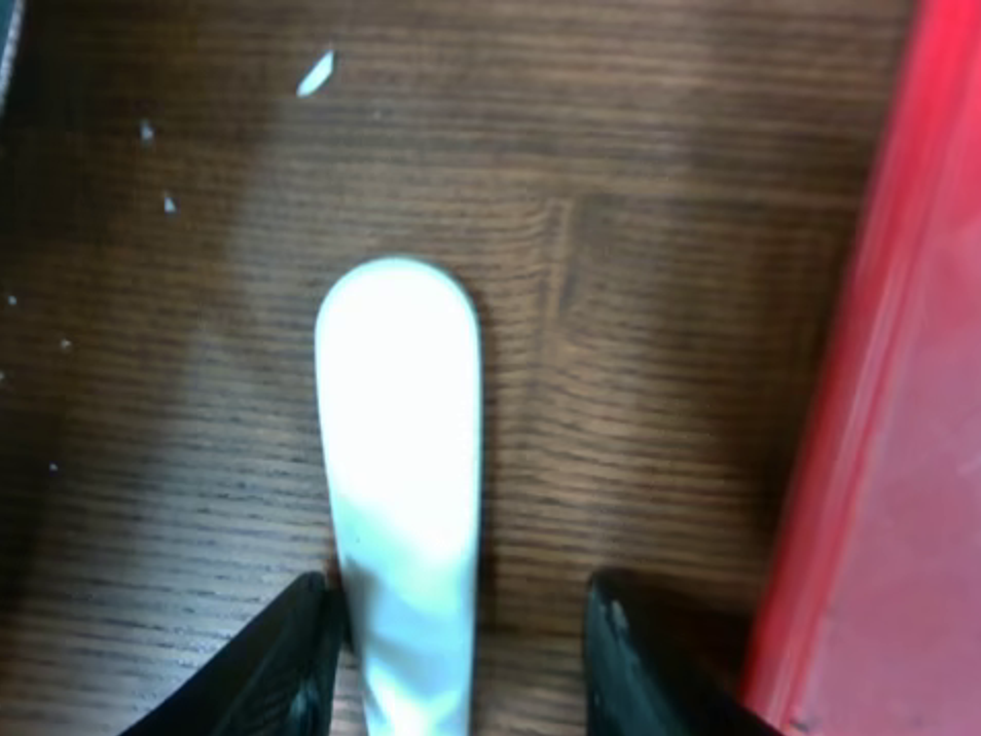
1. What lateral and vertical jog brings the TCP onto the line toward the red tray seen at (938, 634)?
7.0 cm right and 0.4 cm down.
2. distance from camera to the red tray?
Around 9.6 cm.
